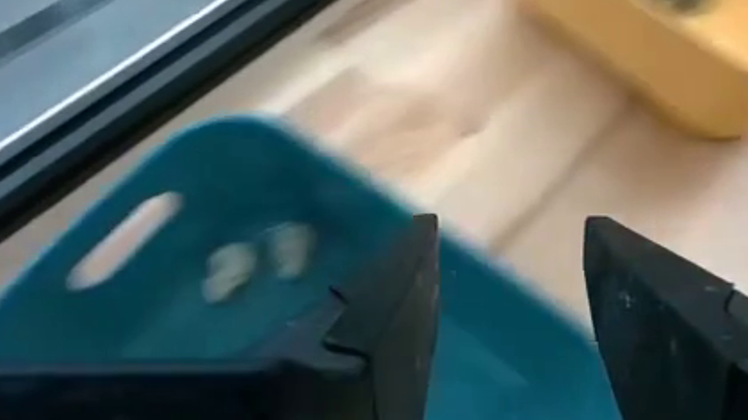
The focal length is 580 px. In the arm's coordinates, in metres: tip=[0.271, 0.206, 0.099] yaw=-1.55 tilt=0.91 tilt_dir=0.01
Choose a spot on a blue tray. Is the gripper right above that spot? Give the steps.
Blue tray: at (520, 399)
Where the gripper would land: (491, 338)
Offset right in the image ≈ 0.011 m
Offset up in the image ≈ -0.013 m
Image right, in the arm's axes = (cos(yaw), sin(yaw)) = (cos(-1.55), sin(-1.55)) = (0.021, -1.000)
Image up, in the arm's axes = (-sin(yaw), cos(yaw)) = (1.000, 0.021)
Move = offset right × image right + offset up × image up = 0.011 × (0.021, -1.000) + (-0.013) × (1.000, 0.021) = (-0.013, -0.011) m
New position = tip + move = (0.271, 0.206) + (-0.013, -0.011) = (0.258, 0.195) m
Length of the move = √((-0.013)² + (-0.011)²) = 0.017 m
Lined up (within 0.02 m)? 0.017 < 0.02, so yes
